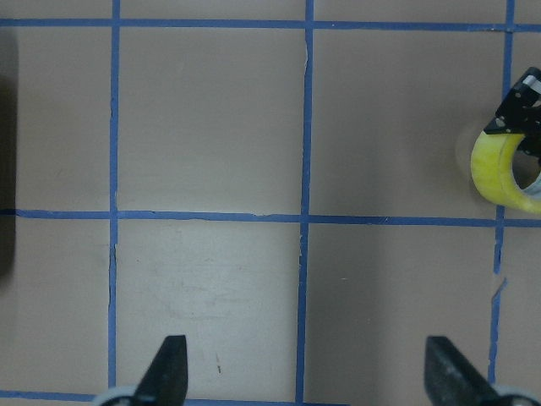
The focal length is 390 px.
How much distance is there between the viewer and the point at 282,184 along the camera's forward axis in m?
0.487

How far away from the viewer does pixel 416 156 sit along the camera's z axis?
1.585 feet

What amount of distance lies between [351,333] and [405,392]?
0.101 m

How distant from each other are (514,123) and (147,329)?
473 millimetres

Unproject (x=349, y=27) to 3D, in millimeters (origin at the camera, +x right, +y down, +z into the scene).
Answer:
(94, -216, 479)

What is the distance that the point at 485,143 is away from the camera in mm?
430

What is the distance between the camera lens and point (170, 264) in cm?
49.3

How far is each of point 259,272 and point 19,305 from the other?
1.011 ft

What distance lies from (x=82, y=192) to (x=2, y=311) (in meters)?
0.185

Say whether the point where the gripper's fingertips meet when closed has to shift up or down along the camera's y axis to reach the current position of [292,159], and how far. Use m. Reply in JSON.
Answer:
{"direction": "up", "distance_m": 0.113}

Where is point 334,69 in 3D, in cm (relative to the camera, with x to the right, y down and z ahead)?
(7.6, -16.5, 48.1)

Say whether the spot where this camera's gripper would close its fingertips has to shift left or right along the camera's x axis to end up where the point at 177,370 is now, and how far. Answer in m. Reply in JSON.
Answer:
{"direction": "left", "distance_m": 0.045}

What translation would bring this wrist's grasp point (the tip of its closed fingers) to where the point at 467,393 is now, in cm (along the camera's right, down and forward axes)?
(4.3, -0.3, -4.9)

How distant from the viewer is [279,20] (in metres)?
0.480

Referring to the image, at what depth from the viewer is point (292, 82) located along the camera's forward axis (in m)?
0.482

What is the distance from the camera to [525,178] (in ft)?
1.574

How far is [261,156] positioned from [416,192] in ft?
0.644

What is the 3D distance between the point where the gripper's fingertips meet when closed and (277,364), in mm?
364

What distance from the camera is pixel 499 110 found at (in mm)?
380

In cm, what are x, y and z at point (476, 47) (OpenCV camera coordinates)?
(24.8, -19.1, 47.7)

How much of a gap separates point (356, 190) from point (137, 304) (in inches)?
12.19

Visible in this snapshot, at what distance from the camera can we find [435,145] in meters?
0.482
